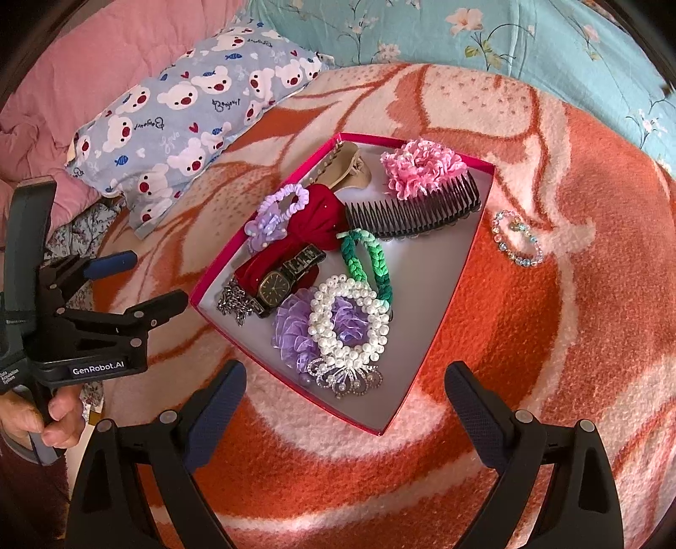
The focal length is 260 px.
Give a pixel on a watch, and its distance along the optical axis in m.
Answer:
[276,286], 0.219 m

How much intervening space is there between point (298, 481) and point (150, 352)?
0.185 meters

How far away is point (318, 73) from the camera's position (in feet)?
1.477

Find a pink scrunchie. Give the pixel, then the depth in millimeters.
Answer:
[422, 167], 240 millimeters

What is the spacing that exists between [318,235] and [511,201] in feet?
0.735

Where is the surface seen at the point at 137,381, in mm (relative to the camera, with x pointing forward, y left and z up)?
(181, 197, -89)

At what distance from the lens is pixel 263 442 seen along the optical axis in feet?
0.554

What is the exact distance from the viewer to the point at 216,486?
148 mm

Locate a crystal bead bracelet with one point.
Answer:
[516, 239]

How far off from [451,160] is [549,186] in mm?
148

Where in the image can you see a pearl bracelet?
(348, 322)

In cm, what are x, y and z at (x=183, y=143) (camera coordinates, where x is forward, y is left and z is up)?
(33.5, 27.5, 25.3)

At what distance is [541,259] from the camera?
0.208m

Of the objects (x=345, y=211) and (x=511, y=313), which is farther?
(x=345, y=211)

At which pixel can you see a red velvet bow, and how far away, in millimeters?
[314, 221], 250 millimeters

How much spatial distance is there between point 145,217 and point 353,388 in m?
0.457

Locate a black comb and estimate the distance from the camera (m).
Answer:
(413, 211), 0.235 m

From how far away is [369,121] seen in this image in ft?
1.138

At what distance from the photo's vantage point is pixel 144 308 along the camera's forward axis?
132mm

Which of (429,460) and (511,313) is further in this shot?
(511,313)

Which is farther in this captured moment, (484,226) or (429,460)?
(484,226)

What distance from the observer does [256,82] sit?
1.216 feet

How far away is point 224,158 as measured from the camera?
409mm
